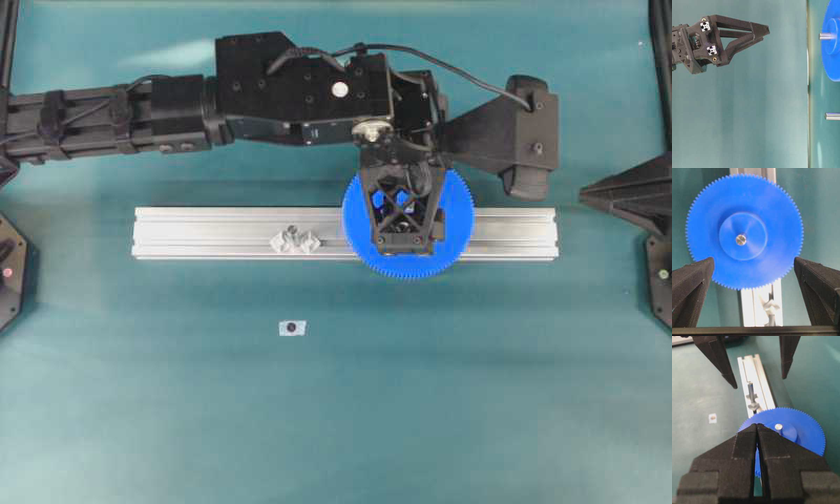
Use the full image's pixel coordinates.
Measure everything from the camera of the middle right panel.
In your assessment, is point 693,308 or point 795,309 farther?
point 795,309

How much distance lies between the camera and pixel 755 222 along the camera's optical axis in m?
0.277

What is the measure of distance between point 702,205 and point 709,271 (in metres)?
0.151

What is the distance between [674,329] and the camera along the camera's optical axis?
0.320 ft

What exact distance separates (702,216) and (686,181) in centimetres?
7.7

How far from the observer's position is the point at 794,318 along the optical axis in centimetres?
36.1

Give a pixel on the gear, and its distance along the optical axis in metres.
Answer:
(767, 221), 0.282 metres

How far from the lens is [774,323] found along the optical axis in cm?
34.7

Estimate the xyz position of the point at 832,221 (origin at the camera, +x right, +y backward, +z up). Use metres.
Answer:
(0.114, -0.328, 0.045)

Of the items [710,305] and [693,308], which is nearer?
[693,308]

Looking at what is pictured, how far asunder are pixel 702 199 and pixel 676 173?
0.078 meters

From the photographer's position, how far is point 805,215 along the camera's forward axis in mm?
329

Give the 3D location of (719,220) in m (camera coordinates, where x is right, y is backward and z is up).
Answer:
(-0.046, -0.284, 0.040)

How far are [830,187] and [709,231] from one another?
0.182 metres

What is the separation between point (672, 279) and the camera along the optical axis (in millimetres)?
114

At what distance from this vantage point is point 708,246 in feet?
0.962

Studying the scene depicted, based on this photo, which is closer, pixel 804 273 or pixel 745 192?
pixel 804 273

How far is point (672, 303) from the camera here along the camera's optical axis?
103 millimetres
